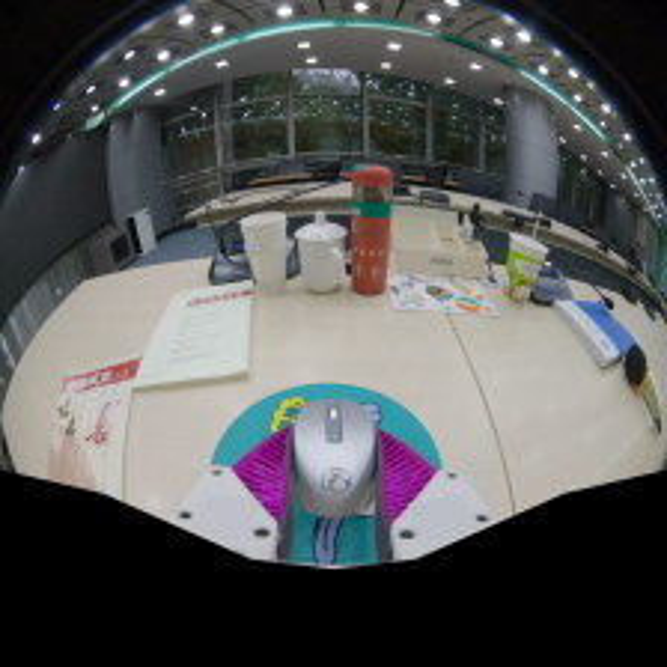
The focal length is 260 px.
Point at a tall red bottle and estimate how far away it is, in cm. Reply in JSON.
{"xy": [370, 233], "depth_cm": 39.1}
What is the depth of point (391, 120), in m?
3.542
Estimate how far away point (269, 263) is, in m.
0.427
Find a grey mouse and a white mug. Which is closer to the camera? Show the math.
Grey mouse: at (332, 457), depth ≈ 13.0 cm
White mug: at (320, 257), depth ≈ 41.2 cm
Compare the depths: 13.0 < 41.2
Answer: grey mouse
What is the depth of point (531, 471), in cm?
18.3
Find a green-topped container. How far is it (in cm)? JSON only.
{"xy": [525, 269], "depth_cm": 37.9}
